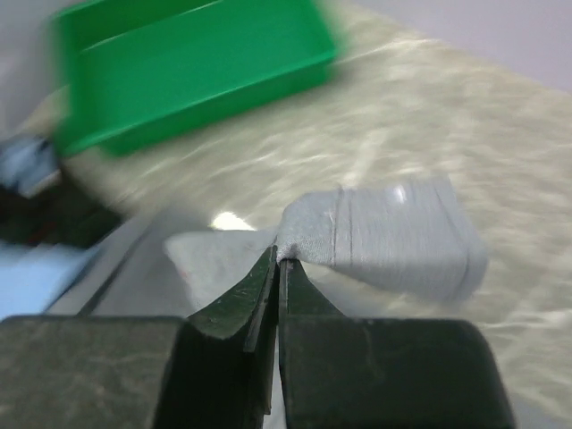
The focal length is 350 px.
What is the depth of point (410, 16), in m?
0.493
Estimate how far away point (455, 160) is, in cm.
43.7
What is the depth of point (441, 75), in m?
0.479
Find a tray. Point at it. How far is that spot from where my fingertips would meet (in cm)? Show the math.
Where the fingertips would meet: at (280, 256), depth ≈ 14.9 cm
Tray: at (155, 69), depth ≈ 53.4 cm
Ahead = object depth - fingertip depth = 53.4 - 14.9 = 38.5 cm
Right of the fingertips ≈ -20.5 cm
Down from the fingertips ≈ -23.8 cm
Distance = √(ahead² + right² + down²) = √(38.5² + (-20.5)² + (-23.8)²) = 49.7 cm
